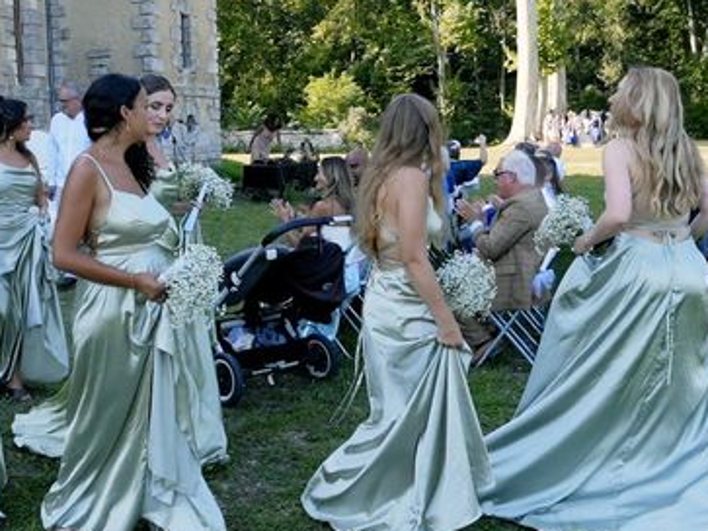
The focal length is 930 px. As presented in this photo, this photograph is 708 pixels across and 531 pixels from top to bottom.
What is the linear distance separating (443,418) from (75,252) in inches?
64.9

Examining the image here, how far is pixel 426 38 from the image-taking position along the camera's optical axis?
4329 centimetres

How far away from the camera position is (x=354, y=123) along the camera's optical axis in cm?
3474

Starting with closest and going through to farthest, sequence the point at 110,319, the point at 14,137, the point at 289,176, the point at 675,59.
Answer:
1. the point at 110,319
2. the point at 14,137
3. the point at 289,176
4. the point at 675,59

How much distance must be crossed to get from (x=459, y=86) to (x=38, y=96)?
25405mm

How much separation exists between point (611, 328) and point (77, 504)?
256 centimetres

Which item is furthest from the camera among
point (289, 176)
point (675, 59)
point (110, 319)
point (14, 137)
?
point (675, 59)

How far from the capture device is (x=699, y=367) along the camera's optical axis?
4.46 metres

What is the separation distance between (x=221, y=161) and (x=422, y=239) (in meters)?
21.7

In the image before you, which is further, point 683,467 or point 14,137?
point 14,137

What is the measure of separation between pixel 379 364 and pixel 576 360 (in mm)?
1133

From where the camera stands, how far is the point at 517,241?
6.67 m

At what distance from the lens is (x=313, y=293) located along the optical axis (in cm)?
619

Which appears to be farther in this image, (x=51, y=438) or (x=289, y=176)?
(x=289, y=176)

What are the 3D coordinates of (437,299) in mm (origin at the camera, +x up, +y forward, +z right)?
(-135, 3816, 332)

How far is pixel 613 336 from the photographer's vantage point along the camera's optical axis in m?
4.48

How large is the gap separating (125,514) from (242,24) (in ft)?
144

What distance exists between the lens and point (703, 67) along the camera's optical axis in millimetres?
40161

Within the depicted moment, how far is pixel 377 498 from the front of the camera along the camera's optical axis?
4097 millimetres

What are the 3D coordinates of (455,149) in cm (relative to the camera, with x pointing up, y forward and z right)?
(153, 1244, 132)

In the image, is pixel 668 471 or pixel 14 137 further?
pixel 14 137

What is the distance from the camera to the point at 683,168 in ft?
14.0

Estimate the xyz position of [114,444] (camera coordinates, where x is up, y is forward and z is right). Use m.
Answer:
(-0.76, 3.92, -1.02)
